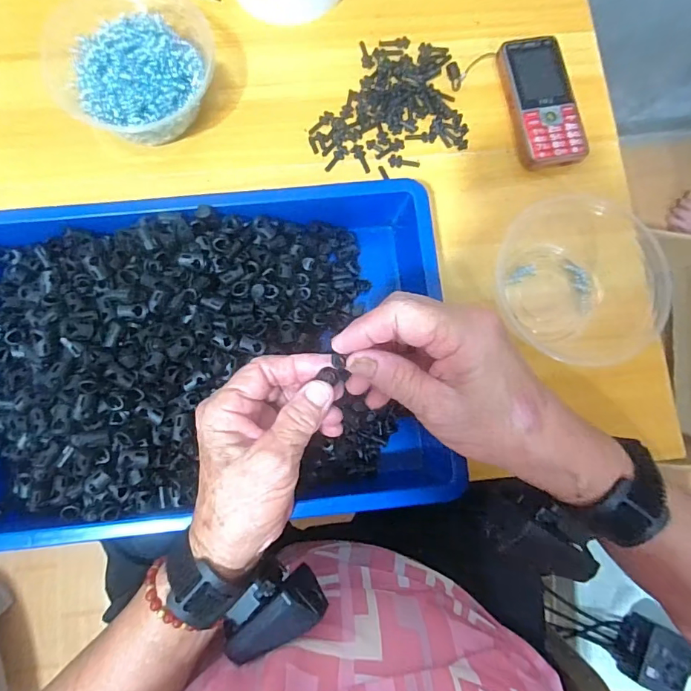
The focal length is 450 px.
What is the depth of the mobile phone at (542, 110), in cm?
42.7
